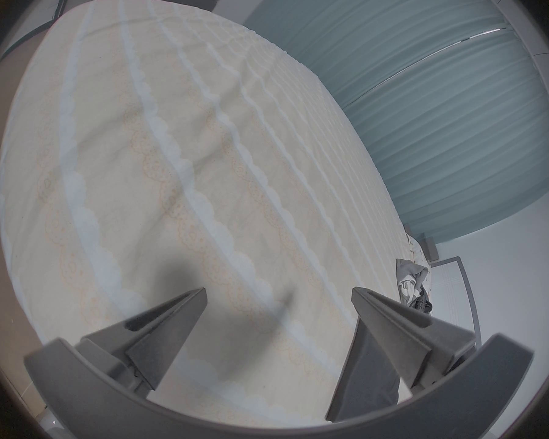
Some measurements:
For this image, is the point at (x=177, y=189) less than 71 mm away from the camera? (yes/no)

no

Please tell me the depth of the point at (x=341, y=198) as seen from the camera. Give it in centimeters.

The camera is 29.8 cm from the point at (x=341, y=198).

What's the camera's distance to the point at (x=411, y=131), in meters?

Roughly 0.940 m from the viewpoint.

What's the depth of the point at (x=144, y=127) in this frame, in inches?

Approximately 3.6 in.

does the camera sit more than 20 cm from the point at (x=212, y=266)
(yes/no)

no

